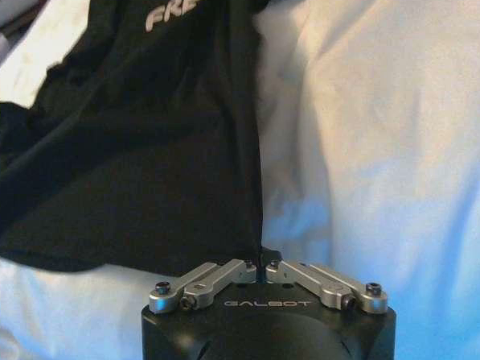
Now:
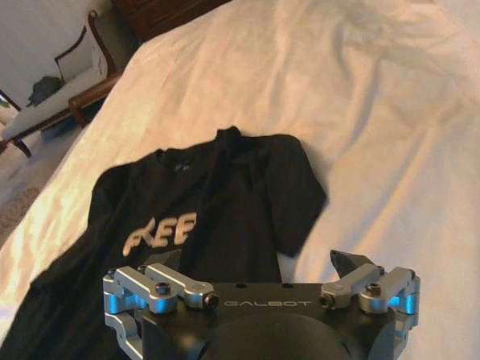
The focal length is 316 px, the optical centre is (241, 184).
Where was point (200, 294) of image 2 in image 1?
moved
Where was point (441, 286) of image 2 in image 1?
[461, 22]
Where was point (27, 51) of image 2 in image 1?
out of view
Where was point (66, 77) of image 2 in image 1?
out of view
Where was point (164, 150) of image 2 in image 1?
out of view
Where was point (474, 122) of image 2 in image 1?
out of view
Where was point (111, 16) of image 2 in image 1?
out of view
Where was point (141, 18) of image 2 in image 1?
out of view
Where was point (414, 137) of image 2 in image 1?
out of view
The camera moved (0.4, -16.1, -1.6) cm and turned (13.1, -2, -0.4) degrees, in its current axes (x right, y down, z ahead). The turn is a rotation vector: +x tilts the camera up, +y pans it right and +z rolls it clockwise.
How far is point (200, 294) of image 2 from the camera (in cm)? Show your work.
Match in image 1: it moved, so can't triangulate
Estimated depth ≈ 12.5 cm
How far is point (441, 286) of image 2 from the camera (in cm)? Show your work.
Match in image 1: (461, 22)
Lens distortion: small
With the camera's turn undone = (461, 22) rotated by (-13.1, 2, 0.4) degrees = (459, 104)
Parallax in y = 104 - 286 = -182 px
Pixels from centre = 104 - 184 = -80 px
Depth = (focal length · move down - pixels from centre · move ahead) / parallax = (316 · (-16.1) - (-80) · (-1.6)) / (-182) = (-5087.6 - 128) / (-182) = -5215.6 / (-182) = 28.7 cm
